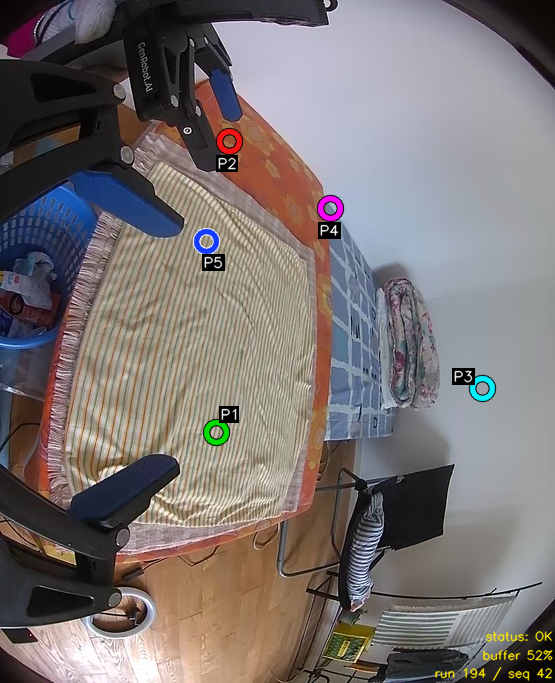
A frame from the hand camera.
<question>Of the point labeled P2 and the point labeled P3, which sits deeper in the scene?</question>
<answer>the point labeled P3</answer>
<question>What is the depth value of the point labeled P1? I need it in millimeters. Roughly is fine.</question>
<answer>roughly 385 mm</answer>
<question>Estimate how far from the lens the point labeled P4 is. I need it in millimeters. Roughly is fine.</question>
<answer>roughly 1060 mm</answer>
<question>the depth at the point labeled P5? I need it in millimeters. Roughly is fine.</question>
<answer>roughly 403 mm</answer>
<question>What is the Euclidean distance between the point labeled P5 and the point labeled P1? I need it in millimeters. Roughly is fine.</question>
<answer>roughly 304 mm</answer>
